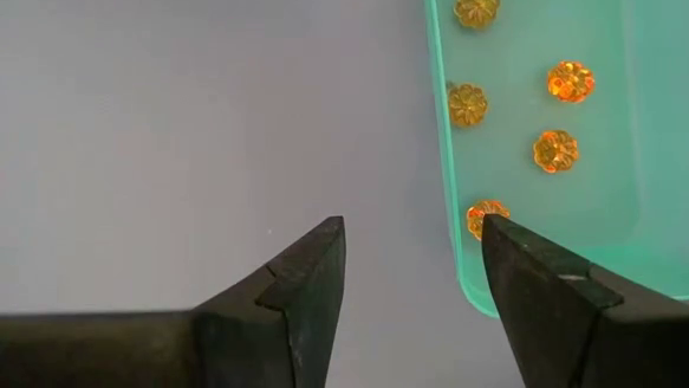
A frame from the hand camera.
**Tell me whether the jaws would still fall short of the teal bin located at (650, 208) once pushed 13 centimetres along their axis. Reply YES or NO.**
NO

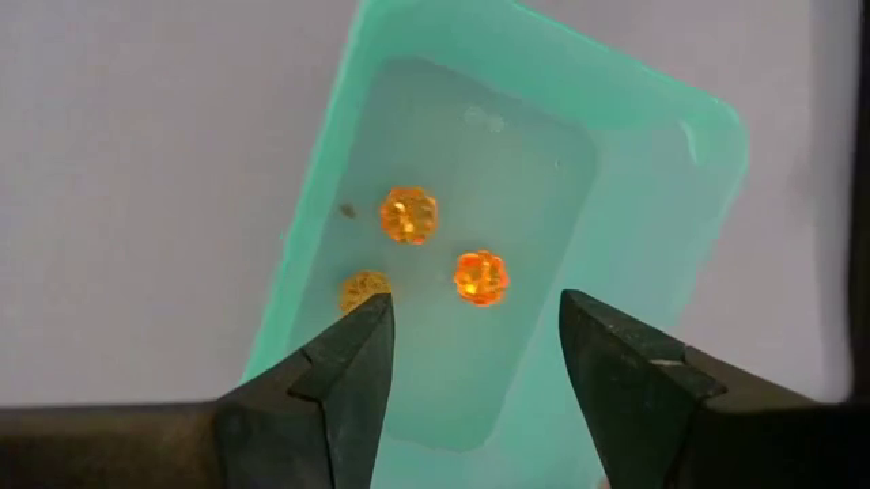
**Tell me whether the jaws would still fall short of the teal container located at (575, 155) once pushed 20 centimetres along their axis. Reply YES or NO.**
NO

